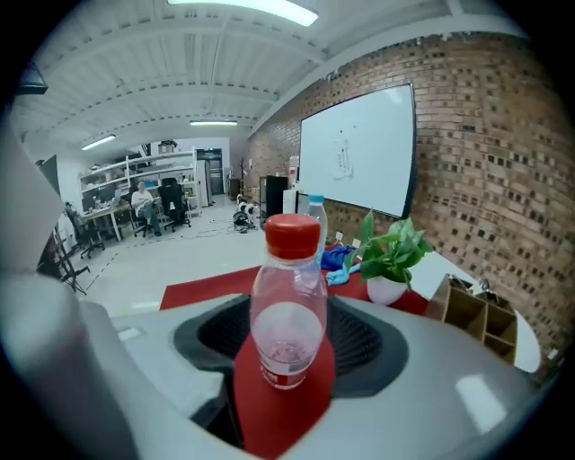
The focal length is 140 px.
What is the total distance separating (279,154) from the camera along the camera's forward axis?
2.541 m

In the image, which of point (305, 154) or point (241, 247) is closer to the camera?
point (305, 154)

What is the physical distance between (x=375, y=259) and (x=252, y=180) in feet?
15.346

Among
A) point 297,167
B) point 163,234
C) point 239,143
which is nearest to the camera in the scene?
point 297,167

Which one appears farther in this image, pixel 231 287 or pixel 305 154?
pixel 305 154

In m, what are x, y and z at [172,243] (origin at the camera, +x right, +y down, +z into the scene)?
(-2.190, 0.270, 2.086)

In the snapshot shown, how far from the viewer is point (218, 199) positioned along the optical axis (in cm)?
490.9

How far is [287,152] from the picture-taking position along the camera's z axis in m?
2.303

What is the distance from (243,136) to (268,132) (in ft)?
5.471

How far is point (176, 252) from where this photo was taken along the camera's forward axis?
187.7 centimetres

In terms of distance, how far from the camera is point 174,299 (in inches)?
9.52

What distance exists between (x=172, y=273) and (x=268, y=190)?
6.477ft

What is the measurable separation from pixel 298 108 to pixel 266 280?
2658 millimetres

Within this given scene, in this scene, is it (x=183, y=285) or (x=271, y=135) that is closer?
(x=183, y=285)

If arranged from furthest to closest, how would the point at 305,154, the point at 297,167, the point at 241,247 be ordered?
the point at 241,247 → the point at 297,167 → the point at 305,154

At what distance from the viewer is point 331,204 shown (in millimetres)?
1639

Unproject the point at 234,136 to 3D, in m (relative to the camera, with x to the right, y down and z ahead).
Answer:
(-1.781, -3.057, 3.749)

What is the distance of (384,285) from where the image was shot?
241 mm

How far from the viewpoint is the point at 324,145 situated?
116.7cm

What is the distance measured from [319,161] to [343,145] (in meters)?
0.316

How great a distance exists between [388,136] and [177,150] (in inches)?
194.83

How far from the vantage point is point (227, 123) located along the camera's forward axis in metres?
2.791

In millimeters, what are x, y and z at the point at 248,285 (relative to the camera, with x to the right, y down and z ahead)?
(-103, 144, 328)
